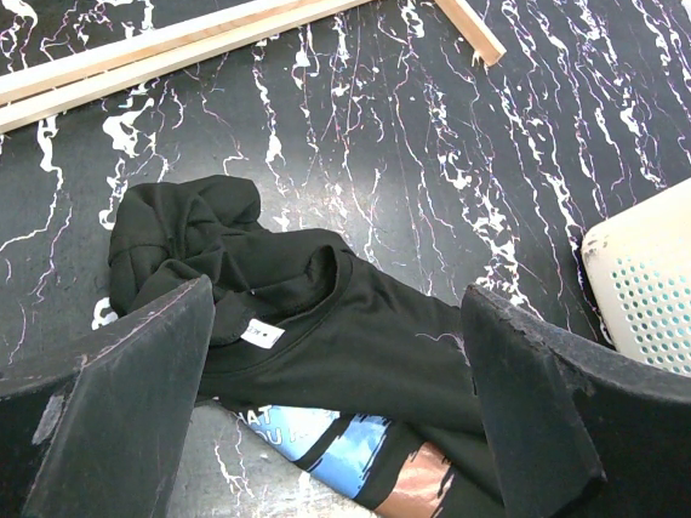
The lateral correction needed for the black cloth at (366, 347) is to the right.
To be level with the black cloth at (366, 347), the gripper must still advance 6.8 cm.
